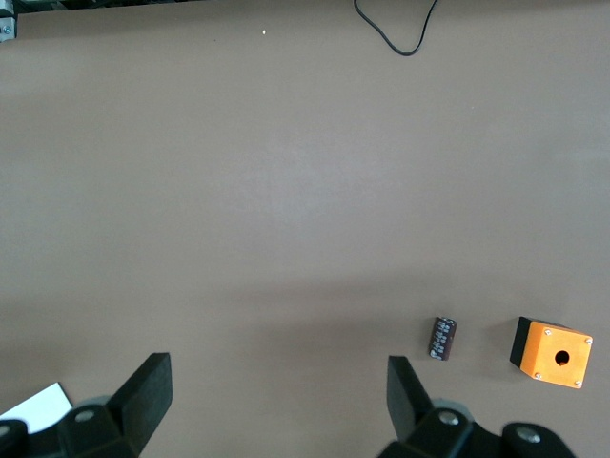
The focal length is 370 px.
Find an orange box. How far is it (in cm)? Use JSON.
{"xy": [553, 353], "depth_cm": 52.2}
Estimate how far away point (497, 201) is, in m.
0.582
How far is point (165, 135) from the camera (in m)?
0.594
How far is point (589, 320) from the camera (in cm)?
58.4
